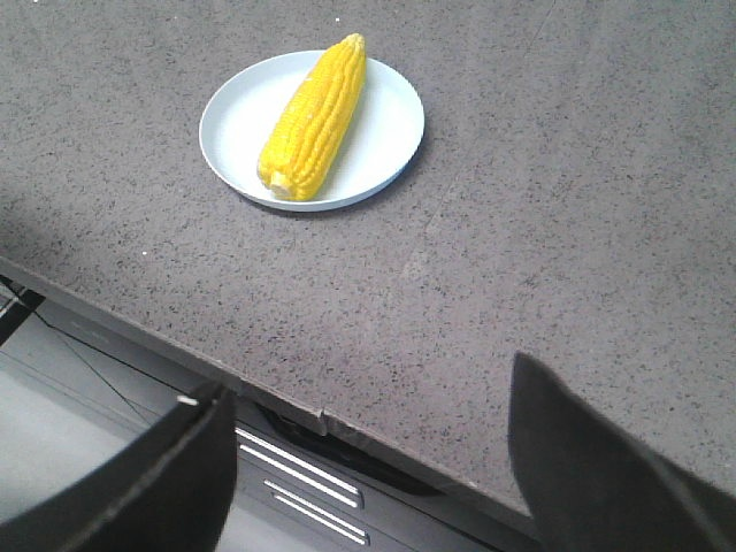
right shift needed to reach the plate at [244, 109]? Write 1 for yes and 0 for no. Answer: 0
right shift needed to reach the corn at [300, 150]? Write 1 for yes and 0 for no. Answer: 0
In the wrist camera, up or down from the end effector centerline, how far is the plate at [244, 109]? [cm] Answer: 2.2 up
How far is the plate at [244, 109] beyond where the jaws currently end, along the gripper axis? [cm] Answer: 41.0
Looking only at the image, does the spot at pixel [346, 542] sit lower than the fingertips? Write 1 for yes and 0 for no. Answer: 1
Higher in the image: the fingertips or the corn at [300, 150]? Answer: the corn at [300, 150]
